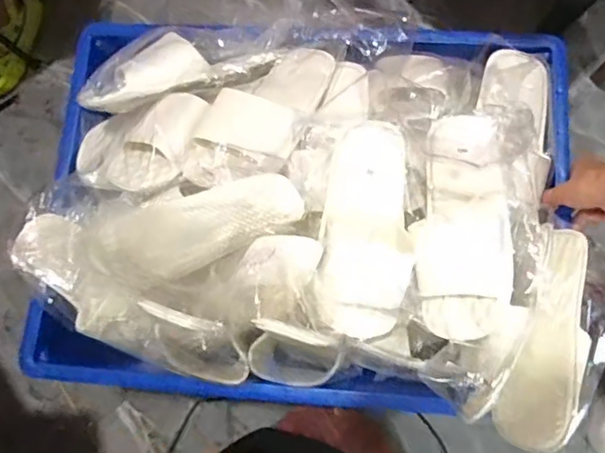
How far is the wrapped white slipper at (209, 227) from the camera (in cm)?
57.7
